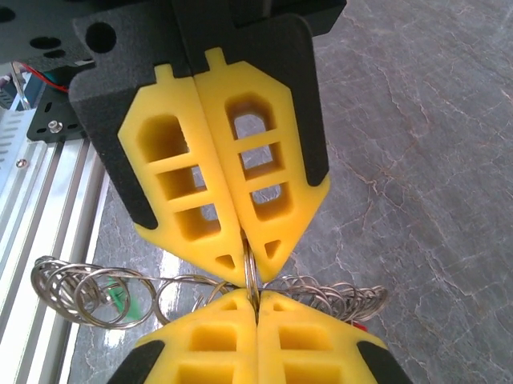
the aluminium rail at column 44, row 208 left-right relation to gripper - left
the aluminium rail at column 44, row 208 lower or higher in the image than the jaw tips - higher
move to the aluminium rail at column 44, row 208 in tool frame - left 20.5 cm, down 7.3 cm, forward 18.9 cm
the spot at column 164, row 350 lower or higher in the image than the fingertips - lower
